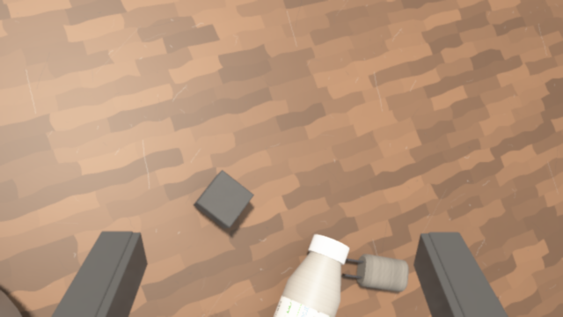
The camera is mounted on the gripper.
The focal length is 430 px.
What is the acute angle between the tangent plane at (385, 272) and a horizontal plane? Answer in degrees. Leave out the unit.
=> 0
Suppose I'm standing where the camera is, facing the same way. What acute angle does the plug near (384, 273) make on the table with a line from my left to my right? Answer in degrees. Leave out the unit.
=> 9
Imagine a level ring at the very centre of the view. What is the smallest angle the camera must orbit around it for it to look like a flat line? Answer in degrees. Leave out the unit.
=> 71
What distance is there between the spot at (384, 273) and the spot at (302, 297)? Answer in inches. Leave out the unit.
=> 3.2
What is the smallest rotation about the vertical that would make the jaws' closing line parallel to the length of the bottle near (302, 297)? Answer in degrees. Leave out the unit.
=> 67
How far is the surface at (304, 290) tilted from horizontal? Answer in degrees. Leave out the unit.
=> 38
